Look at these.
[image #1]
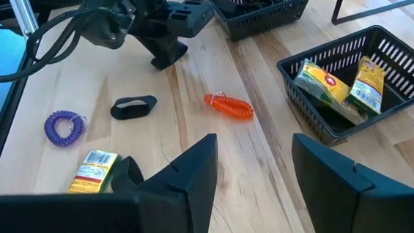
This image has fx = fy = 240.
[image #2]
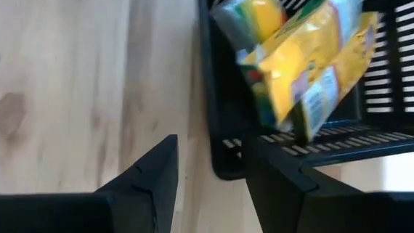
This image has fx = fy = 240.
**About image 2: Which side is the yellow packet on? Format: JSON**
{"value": "right"}

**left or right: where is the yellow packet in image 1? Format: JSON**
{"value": "left"}

